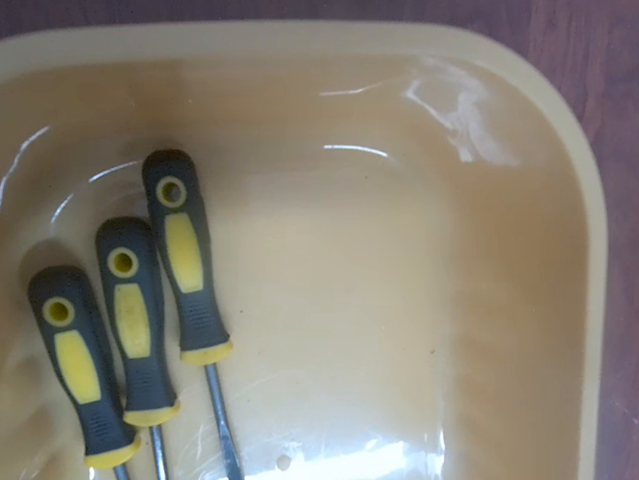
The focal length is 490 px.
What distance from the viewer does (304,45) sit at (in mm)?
103

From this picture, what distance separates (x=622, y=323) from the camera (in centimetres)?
20.0

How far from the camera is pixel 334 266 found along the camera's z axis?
17.4 centimetres

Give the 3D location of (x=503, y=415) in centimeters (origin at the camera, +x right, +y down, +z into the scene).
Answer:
(6.2, 5.5, 15.4)

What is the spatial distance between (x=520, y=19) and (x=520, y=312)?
0.326 ft

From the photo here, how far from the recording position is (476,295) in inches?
6.52

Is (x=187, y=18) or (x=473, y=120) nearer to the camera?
(x=473, y=120)

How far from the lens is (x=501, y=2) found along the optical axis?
0.578 ft

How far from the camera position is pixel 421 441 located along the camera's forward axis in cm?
18.7

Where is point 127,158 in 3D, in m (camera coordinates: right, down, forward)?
(-0.058, -0.022, 0.155)

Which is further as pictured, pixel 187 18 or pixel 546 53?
pixel 546 53

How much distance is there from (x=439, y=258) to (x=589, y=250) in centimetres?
6.9

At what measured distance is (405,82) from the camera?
124mm

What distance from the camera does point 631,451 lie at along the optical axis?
20.9cm

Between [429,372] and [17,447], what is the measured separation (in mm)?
139

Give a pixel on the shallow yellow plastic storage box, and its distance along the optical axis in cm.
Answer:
(593, 258), 11.5 cm

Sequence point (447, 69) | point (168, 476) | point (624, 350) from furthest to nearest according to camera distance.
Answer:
point (624, 350), point (168, 476), point (447, 69)

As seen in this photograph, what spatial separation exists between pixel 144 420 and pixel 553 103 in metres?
0.144
